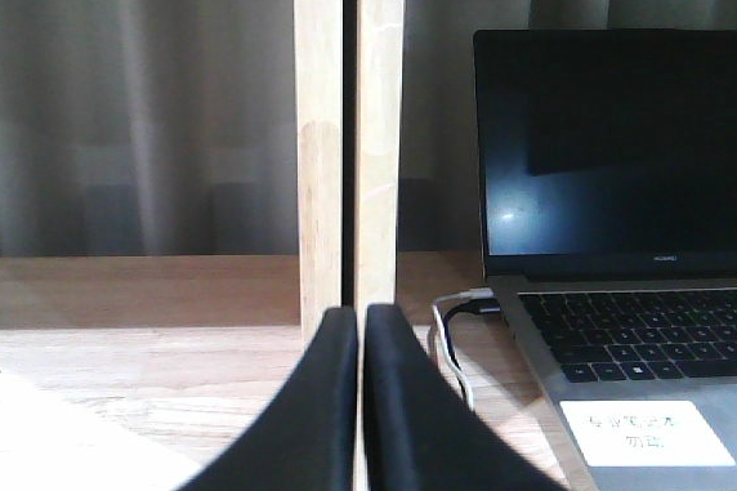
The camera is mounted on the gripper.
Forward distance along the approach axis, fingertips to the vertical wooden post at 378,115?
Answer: About 15.0 cm.
